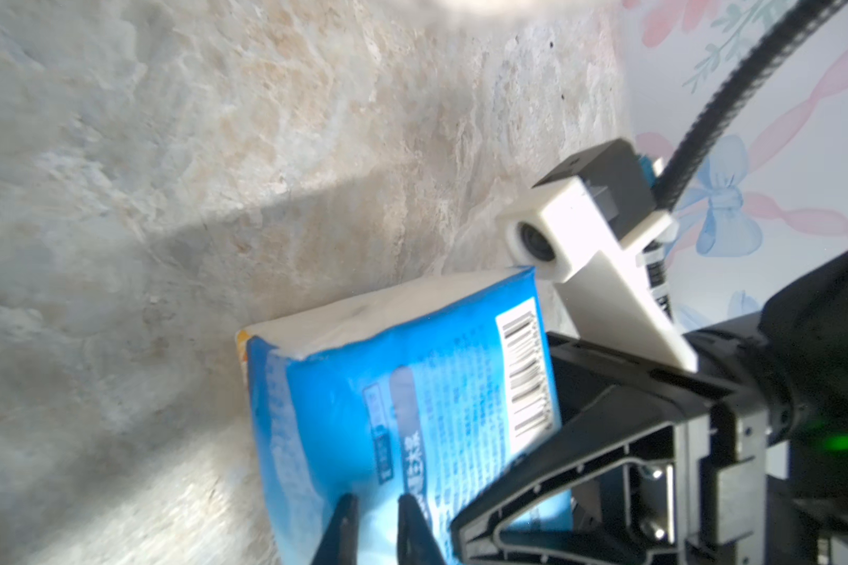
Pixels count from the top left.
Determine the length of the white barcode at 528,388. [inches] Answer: ~1.7 inches
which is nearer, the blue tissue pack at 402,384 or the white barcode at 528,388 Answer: The blue tissue pack
